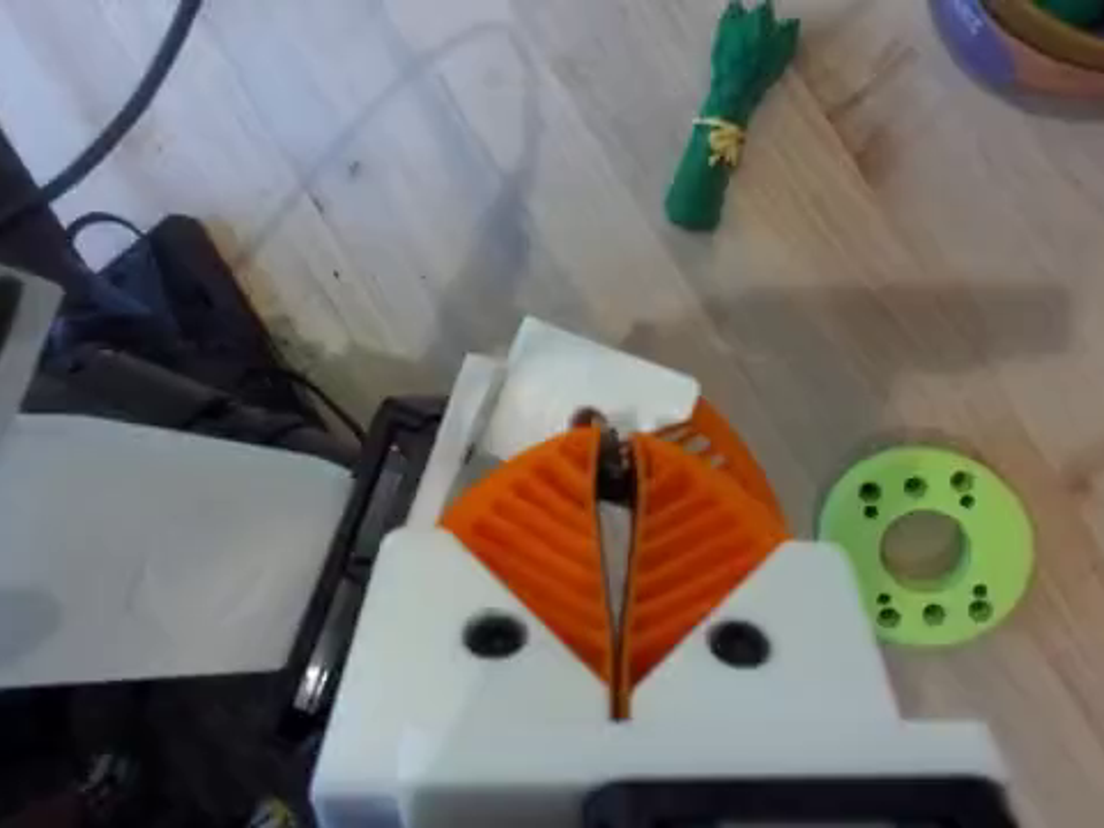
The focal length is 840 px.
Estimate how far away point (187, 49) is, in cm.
43.5
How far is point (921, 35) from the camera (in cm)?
36.5
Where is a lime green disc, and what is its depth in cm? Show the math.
Pixel: (937, 606)
Opposite edges: (880, 454), (986, 629)
Size in pixels = sqrt((986 - 880)^2 + (629 - 454)^2) = 205 px
Actual size ≈ 9.0 cm
Depth = focal length * actual size / size in pixels = 840 * 9.0 / 205 = 36.9 cm
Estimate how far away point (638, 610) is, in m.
0.139
